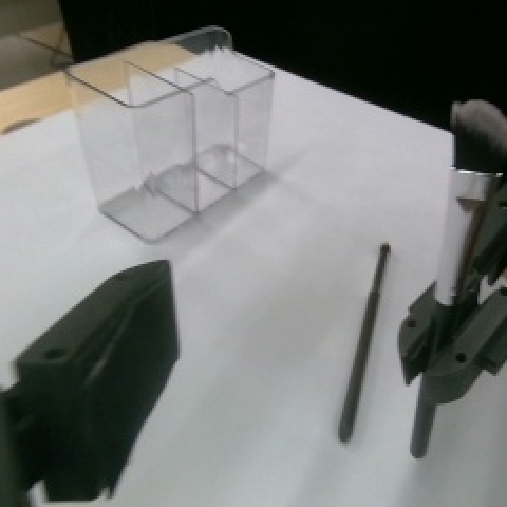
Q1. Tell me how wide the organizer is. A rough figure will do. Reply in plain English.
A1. 0.13 metres, roughly.

